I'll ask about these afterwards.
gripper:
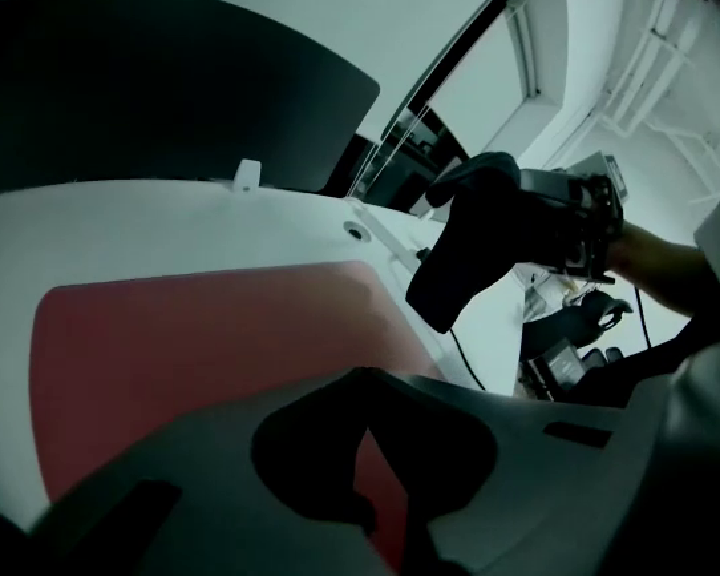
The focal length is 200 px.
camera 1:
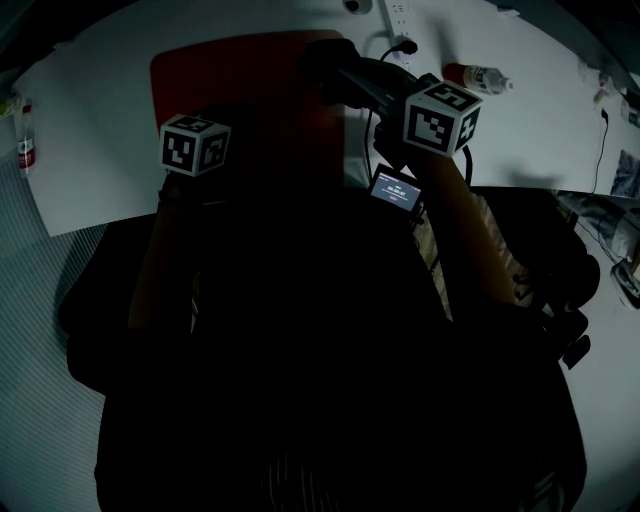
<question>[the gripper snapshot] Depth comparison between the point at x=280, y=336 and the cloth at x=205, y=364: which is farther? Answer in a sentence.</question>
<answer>The point at x=280, y=336 lies farther out.</answer>
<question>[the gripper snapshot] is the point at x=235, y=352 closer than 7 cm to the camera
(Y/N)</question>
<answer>N</answer>
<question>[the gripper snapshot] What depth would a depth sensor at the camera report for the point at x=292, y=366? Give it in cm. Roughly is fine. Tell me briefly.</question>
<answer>Maybe 18 cm.</answer>
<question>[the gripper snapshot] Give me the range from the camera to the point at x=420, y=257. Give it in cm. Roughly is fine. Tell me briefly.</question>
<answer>Approximately 47 cm.</answer>
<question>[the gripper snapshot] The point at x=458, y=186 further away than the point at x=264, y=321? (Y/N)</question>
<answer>N</answer>
